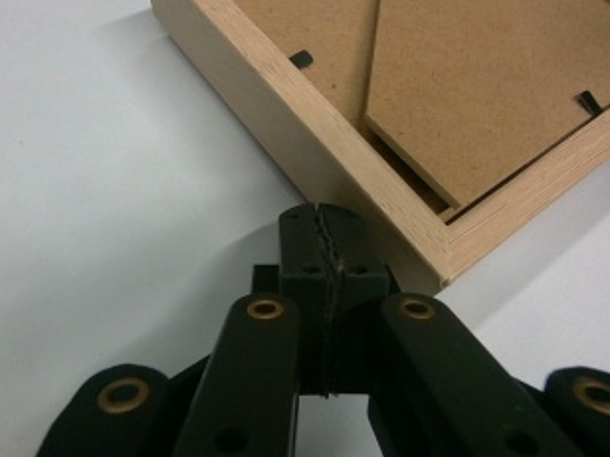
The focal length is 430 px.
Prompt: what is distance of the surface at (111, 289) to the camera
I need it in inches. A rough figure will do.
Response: about 4 inches

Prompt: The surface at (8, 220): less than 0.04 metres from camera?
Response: no

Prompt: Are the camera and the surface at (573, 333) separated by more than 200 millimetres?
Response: no

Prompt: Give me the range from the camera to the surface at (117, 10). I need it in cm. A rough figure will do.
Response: about 14 centimetres

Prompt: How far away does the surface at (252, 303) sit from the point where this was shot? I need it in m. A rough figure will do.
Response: about 0.07 metres

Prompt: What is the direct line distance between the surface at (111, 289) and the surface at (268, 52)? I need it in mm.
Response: about 70 millimetres

